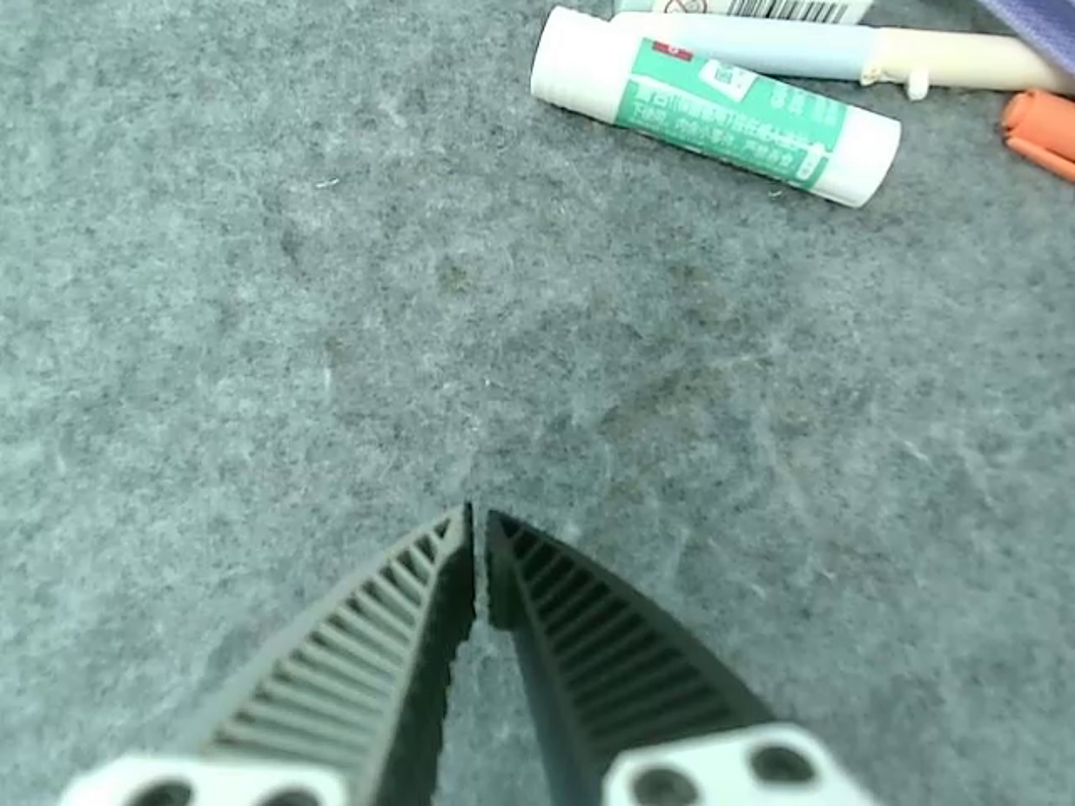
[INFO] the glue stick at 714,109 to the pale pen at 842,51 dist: 40mm
